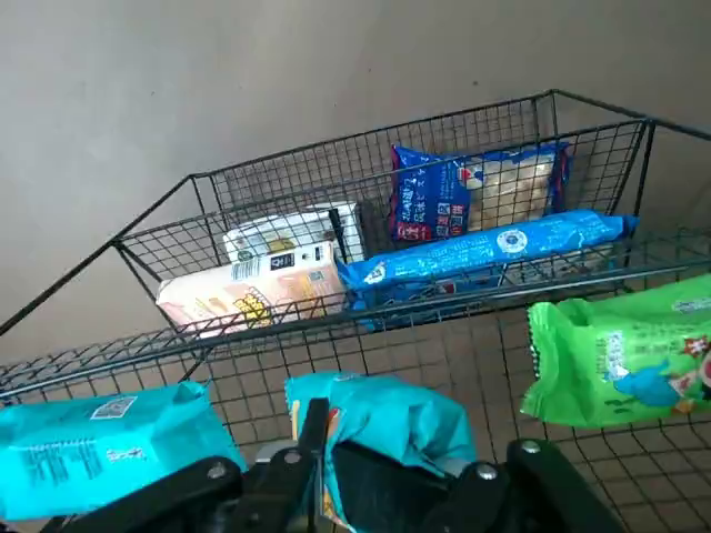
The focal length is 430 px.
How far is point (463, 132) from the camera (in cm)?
50.6
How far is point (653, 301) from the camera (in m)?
0.17
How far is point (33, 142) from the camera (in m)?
0.55
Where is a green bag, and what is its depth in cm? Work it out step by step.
Location: (620, 360)
Edges: (608, 299), (629, 422)
Span in pixels = √((629 − 608)² + (422 − 299)²) = 125 px
True span ≈ 4.8 cm
Distance from the camera = focal length × true span / span in pixels = 430 × 4.8 / 125 = 16.5 cm
